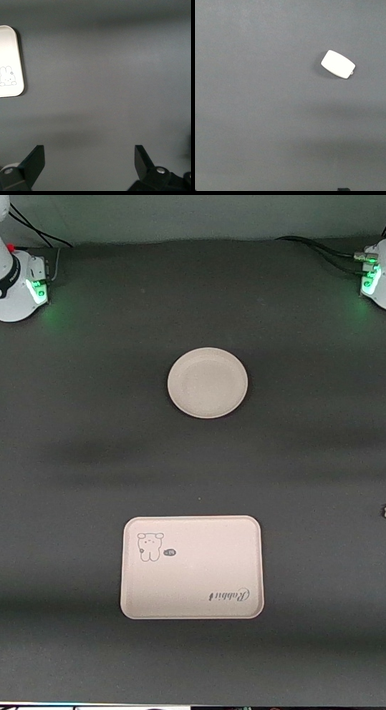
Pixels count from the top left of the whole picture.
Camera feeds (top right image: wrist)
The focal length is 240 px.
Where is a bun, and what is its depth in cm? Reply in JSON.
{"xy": [338, 63], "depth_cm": 47.3}
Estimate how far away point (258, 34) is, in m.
0.491
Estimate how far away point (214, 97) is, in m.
0.537
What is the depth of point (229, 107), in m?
0.541
